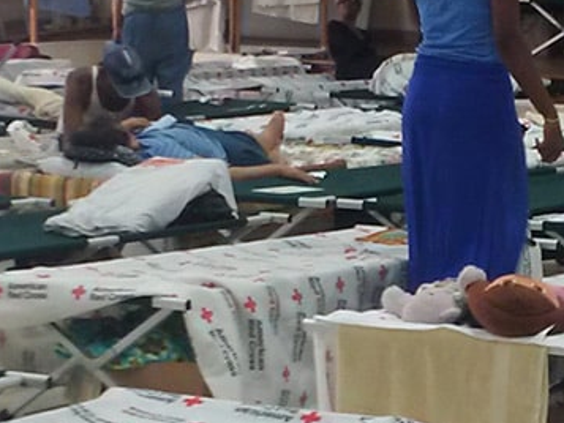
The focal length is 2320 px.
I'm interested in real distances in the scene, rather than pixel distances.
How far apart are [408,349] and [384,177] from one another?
278cm

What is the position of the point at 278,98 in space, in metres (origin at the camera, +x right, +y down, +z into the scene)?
(-0.01, -0.57, 11.71)

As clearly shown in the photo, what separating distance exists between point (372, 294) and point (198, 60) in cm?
731

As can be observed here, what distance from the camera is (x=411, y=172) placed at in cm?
546

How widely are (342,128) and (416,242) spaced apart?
3.75 m

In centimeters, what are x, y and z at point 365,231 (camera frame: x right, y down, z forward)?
(22, 5, 615)

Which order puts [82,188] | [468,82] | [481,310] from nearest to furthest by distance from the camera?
[481,310] < [468,82] < [82,188]

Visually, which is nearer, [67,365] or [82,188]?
[67,365]

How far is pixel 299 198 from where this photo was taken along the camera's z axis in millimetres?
6844

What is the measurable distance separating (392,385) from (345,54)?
8750mm

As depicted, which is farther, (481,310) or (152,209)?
(152,209)

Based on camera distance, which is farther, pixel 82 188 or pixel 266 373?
pixel 82 188

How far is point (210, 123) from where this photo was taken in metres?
9.73

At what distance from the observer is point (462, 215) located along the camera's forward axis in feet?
17.7

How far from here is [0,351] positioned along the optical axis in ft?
16.9

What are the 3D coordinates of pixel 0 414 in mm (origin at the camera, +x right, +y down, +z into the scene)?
(-557, 405, 4725)

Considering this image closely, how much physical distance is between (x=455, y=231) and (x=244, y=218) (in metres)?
1.17

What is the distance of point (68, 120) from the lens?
7.65 m

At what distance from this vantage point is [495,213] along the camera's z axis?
5.41 meters

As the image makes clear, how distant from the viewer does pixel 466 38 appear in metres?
5.37

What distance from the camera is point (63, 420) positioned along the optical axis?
3885 millimetres

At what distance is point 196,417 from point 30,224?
2358 millimetres

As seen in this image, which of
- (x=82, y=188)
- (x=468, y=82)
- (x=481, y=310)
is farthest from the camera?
(x=82, y=188)
